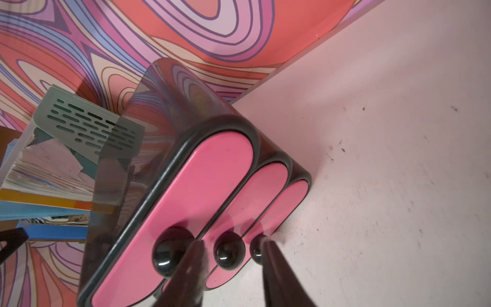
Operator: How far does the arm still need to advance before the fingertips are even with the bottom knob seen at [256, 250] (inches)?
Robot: About 2.7in
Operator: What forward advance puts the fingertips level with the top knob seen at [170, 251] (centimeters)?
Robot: About 1.2cm
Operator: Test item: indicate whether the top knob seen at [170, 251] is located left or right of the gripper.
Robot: Left
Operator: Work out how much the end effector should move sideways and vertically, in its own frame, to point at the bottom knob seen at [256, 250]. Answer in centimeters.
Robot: Right: 2.1cm / down: 9.5cm
